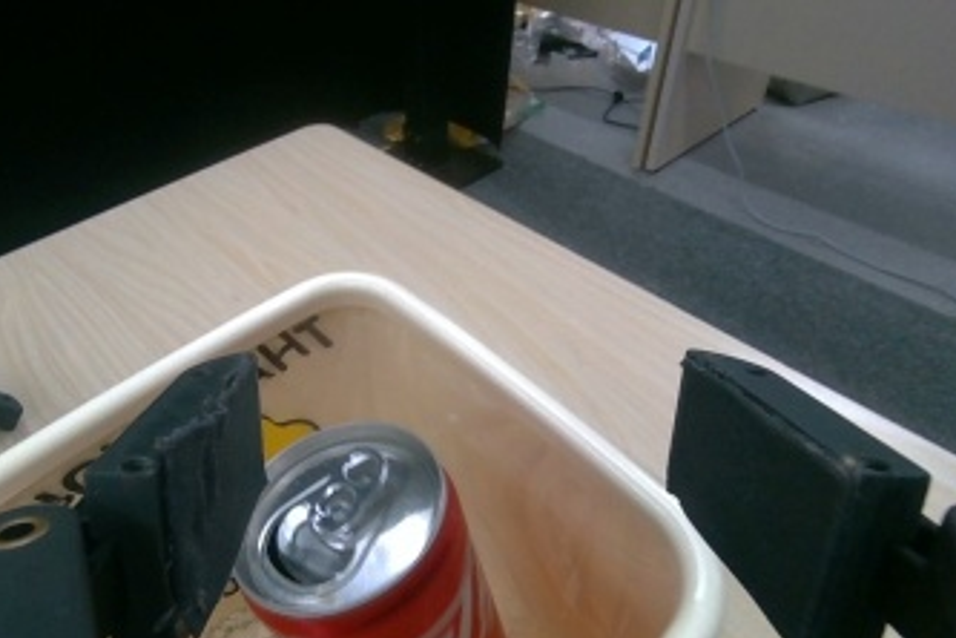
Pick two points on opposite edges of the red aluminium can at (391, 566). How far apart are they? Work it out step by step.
Real size ≈ 5.3 cm
Edges: (255, 614), (470, 540)
Size in pixels = √((470 - 255)² + (614 - 540)²) = 227 px
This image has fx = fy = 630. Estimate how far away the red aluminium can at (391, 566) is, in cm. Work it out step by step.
Distance from the camera = focal length × real size / size in pixels = 630 × 5.3 / 227 = 14.7 cm
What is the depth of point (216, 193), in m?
0.546
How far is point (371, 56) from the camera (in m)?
1.371
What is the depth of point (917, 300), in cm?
128.8
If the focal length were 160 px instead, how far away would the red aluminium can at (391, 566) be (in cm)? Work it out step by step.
Distance from the camera = focal length × real size / size in pixels = 160 × 5.3 / 227 = 3.7 cm
